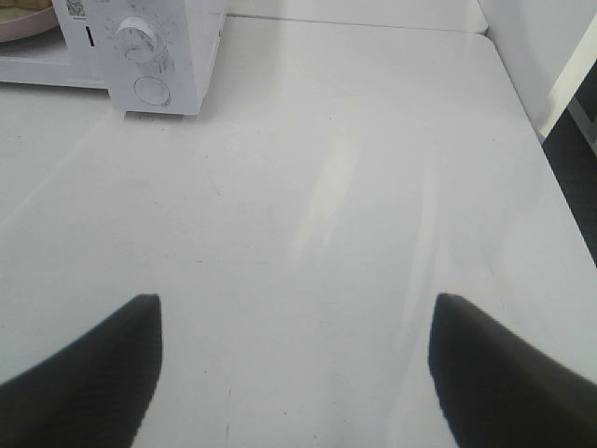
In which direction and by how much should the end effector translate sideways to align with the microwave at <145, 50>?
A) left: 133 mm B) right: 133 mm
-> A
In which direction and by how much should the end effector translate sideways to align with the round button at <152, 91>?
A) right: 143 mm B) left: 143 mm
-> B
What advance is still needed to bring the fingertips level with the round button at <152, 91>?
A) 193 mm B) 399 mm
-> B
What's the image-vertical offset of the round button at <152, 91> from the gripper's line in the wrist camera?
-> up: 10 mm
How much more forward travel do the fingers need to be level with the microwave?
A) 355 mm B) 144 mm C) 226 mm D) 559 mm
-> A
